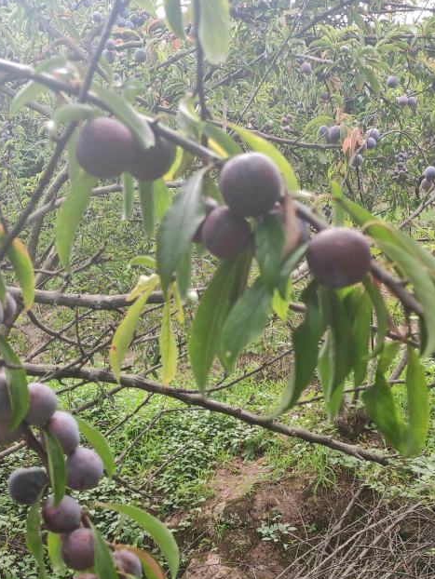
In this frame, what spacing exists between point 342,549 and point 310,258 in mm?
2440

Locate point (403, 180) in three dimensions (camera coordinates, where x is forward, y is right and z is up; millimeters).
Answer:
(3737, 1121, 644)

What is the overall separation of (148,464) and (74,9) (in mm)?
2550

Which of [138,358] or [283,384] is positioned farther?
[283,384]

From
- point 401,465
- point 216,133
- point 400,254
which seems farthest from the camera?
point 401,465

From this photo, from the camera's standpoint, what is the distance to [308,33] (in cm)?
321

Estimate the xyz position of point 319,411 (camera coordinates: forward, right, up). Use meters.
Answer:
(3.57, 0.62, -0.74)

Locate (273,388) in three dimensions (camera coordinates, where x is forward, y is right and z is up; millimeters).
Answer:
(4331, 409, -729)

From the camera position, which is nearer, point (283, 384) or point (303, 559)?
point (303, 559)

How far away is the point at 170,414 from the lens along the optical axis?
421 cm

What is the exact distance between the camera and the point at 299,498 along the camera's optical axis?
10.1 ft

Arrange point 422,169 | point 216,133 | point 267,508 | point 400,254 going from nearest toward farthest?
point 400,254 < point 216,133 < point 267,508 < point 422,169

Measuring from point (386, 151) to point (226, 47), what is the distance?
10.3 feet

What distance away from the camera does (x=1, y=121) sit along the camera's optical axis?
3.29 m

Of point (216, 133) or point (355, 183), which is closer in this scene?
point (216, 133)

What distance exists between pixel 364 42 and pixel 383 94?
43cm

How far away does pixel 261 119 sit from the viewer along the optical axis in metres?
3.49

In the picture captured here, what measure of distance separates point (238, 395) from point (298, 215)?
386 centimetres

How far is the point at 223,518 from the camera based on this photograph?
3073 millimetres

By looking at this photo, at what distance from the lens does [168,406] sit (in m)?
4.46

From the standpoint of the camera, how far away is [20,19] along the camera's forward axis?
2.67 metres

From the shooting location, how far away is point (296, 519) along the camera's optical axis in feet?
9.73

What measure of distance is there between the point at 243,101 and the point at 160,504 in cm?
225
